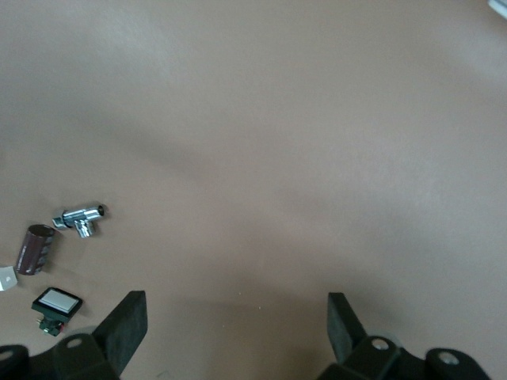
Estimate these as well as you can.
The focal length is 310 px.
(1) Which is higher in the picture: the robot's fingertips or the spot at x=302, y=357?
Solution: In the picture, the robot's fingertips appear higher than the spot at x=302, y=357.
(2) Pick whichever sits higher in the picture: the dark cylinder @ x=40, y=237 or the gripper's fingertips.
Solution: The dark cylinder @ x=40, y=237 is higher in the picture.
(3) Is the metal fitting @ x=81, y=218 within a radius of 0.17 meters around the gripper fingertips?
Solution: no
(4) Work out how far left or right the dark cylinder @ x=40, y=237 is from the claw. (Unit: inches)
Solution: Estimate: 10.4 inches to the left.
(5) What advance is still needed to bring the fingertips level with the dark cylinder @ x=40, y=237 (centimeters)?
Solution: 21.9 centimeters more.
